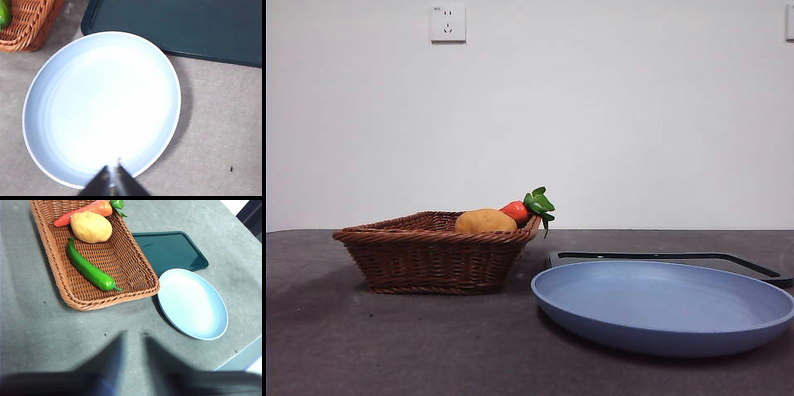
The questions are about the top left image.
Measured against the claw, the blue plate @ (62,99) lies left.
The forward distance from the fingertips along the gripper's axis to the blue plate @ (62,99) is 267 mm.
